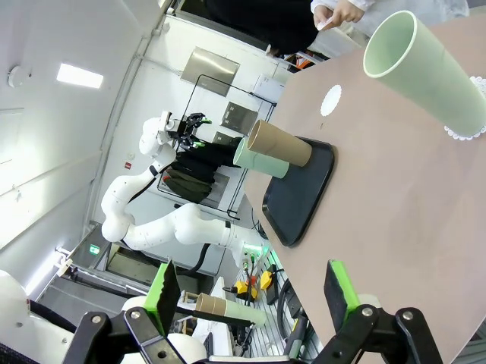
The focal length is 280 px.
(1) The length of the tan cup at (x=269, y=140) is what?
Solution: 171 millimetres
(2) what depth is the tan cup at (x=269, y=140) at
Solution: 655 millimetres
(3) What's the minimum gripper opening that fits around the tan cup at (x=269, y=140)?
Solution: 71 millimetres
(4) How far is the mint cup at (x=405, y=57) away from the tan cup at (x=269, y=140)?
Solution: 467 millimetres
